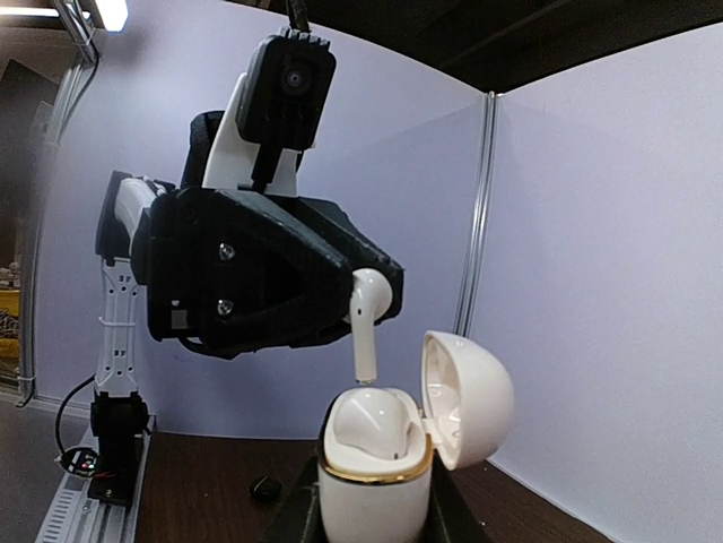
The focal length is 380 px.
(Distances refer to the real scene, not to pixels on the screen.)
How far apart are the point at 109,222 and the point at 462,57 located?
3.084m

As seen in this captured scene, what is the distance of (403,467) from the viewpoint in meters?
0.063

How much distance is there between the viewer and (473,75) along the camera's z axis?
9.355 ft

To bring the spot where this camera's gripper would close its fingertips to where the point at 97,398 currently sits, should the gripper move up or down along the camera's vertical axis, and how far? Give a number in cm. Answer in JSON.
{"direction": "down", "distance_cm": 13.2}

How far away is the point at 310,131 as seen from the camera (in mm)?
166

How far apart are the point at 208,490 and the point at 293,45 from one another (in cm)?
61.2

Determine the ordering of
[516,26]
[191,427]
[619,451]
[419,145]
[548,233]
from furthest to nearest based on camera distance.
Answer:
[516,26] > [419,145] > [548,233] > [191,427] > [619,451]

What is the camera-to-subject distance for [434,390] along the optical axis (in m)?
0.088

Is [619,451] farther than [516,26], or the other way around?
[516,26]

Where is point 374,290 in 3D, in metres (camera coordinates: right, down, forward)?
(0.002, 0.006, 0.102)

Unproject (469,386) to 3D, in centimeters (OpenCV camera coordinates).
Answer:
(2.2, 2.5, 7.9)

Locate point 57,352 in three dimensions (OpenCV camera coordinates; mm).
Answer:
(-628, 169, 588)

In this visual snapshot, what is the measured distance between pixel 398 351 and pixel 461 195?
1.397ft

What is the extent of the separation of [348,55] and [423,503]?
91.8 centimetres

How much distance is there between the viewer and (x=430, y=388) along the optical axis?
0.090 metres

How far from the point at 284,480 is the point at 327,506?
0.628 meters

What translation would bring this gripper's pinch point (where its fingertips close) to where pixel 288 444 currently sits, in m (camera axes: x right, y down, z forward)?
(-0.165, 0.309, 0.639)

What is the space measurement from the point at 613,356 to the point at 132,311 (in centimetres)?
78.4

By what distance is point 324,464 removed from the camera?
6.7 centimetres

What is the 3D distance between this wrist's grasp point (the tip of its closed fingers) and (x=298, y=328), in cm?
4.8

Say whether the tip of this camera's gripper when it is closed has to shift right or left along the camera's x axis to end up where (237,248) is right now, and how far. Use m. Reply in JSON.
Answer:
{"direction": "left", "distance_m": 0.051}

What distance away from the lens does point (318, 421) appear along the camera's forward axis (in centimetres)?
83.2

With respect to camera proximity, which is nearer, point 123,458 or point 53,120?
point 123,458

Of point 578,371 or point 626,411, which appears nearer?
point 626,411

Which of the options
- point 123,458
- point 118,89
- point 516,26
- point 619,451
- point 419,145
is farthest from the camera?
point 516,26

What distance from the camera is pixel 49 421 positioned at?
510 millimetres

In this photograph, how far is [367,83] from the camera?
82.9 centimetres
